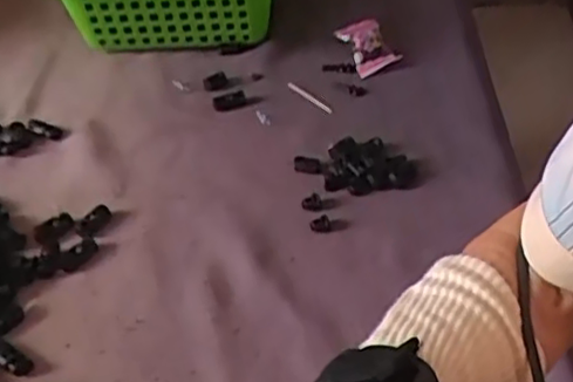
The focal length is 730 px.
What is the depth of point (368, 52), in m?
0.665
